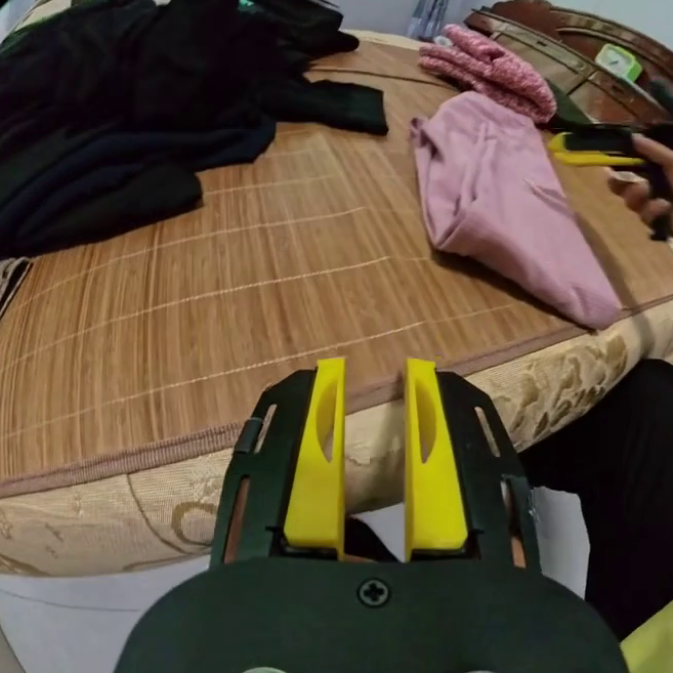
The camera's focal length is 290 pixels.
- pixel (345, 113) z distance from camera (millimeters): 483
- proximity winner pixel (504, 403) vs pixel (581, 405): pixel (504, 403)
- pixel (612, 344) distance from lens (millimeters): 321
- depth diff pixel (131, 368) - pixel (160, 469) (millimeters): 36
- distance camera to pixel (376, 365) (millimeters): 265
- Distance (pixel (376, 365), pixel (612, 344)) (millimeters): 395
